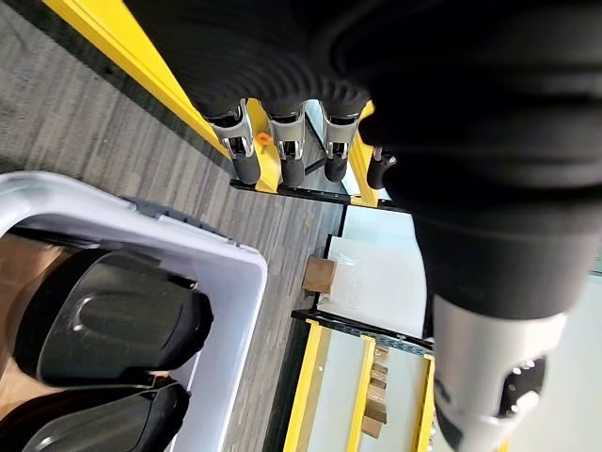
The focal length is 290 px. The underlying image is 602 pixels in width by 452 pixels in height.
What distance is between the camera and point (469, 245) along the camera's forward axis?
0.054 meters

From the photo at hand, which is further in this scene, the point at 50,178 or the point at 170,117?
the point at 170,117

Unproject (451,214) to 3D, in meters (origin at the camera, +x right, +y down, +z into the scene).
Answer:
(0.026, -0.005, 0.054)

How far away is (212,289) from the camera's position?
490mm

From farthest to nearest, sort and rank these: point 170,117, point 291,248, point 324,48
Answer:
1. point 291,248
2. point 170,117
3. point 324,48

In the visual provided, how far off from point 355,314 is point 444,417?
6.428 ft

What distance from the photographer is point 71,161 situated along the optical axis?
56.9 cm

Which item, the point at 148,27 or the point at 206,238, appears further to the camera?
the point at 206,238

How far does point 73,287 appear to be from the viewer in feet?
0.836

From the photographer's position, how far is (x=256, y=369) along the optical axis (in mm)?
1465

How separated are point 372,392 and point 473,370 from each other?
1.991m

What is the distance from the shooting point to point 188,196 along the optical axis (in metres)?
0.857

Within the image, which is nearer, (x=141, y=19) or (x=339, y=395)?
(x=141, y=19)

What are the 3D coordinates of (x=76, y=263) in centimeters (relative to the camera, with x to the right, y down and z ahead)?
(-20.1, 1.7, 25.8)

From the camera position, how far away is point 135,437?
379mm

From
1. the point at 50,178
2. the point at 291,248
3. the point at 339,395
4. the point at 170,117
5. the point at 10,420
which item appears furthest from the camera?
the point at 339,395

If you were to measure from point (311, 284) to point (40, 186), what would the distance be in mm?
1705

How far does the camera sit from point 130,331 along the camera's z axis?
1.075 ft

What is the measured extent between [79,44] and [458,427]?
770 millimetres

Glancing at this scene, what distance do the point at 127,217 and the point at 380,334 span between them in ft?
5.791

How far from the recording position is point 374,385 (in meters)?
1.818

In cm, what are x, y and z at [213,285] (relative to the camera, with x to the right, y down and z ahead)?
(-15.7, 7.1, 49.1)

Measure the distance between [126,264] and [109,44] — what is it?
349 millimetres
